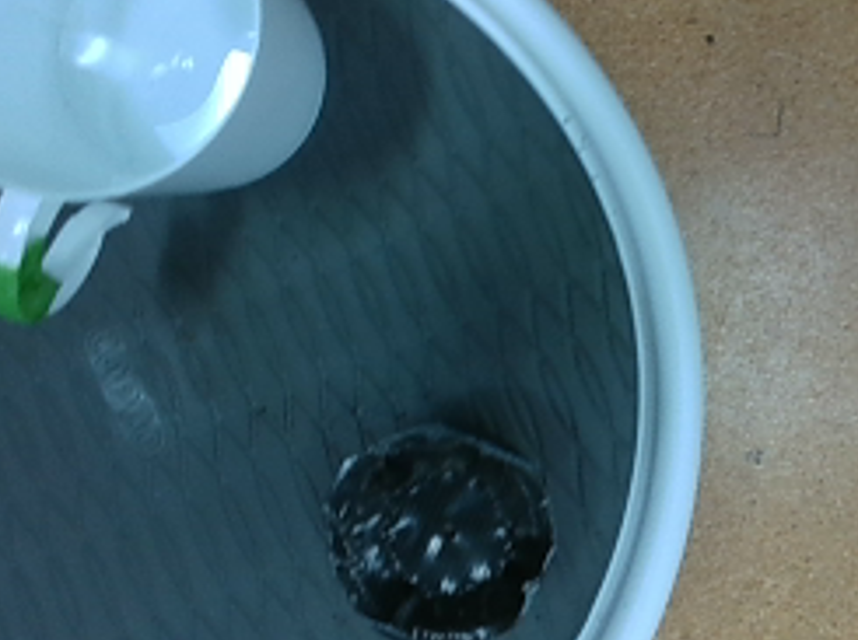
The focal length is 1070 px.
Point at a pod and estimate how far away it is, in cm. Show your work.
Position in the image: (439, 529)
Edge pixels: (398, 434), (486, 639)
Span in pixels = √((486 − 398)² + (639 − 434)²) = 223 px
Real span ≈ 5.0 cm
Distance = focal length × real span / span in pixels = 1070 × 5.0 / 223 = 24.0 cm
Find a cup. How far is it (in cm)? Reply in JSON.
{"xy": [159, 40], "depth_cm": 27.6}
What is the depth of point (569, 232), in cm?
28.5
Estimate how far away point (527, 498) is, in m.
0.247
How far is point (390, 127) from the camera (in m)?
0.285
